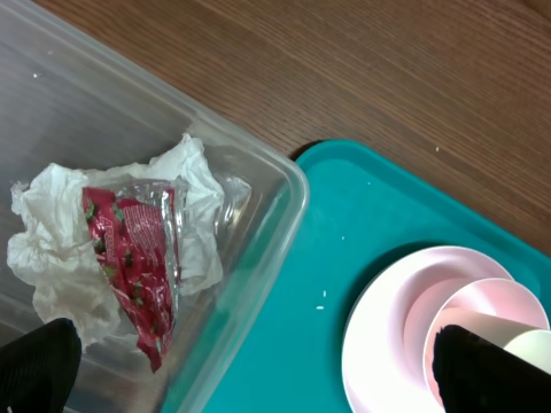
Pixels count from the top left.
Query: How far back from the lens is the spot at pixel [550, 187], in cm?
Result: 37.7 cm
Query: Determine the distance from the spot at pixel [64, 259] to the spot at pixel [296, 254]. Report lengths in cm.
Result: 17.5 cm
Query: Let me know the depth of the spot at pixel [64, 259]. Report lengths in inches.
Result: 9.6 in
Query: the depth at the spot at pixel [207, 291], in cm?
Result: 29.3 cm
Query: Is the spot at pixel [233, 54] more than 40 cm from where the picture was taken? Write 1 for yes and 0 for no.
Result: 0
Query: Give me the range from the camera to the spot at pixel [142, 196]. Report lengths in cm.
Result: 23.8 cm
